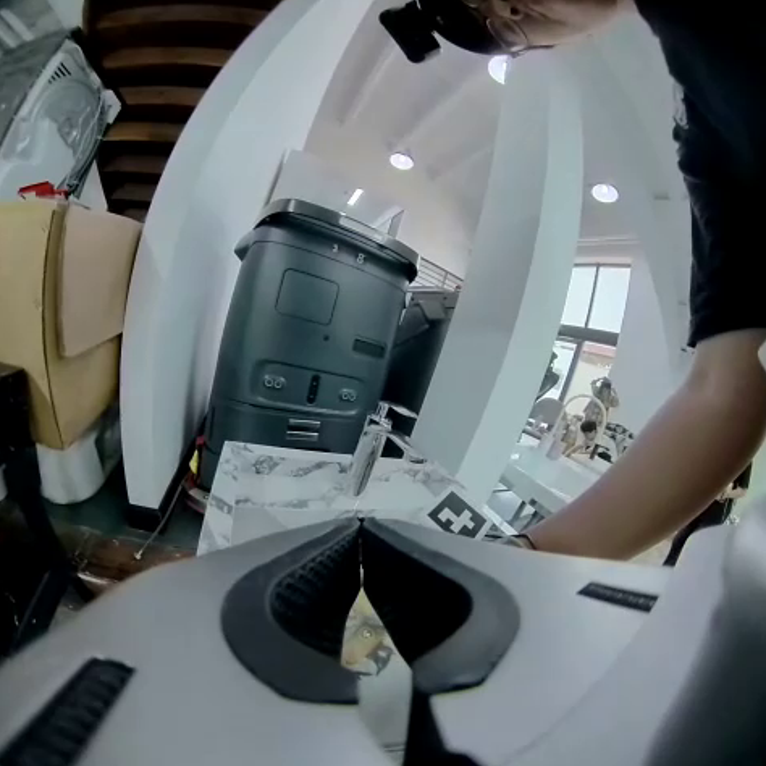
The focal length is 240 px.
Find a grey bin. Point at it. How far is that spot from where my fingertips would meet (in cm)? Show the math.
Where the fingertips would meet: at (375, 511), depth ≈ 11.0 cm
Grey bin: at (309, 336), depth ≈ 65.7 cm
Forward = object depth - fingertip depth = 65.7 - 11.0 = 54.7 cm
Right of the fingertips ≈ -14.5 cm
Down from the fingertips ≈ -22.6 cm
Distance = √(forward² + right² + down²) = √(54.7² + (-14.5)² + (-22.6)²) = 60.9 cm
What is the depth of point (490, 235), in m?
0.581
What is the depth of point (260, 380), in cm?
64.8
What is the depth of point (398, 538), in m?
0.084
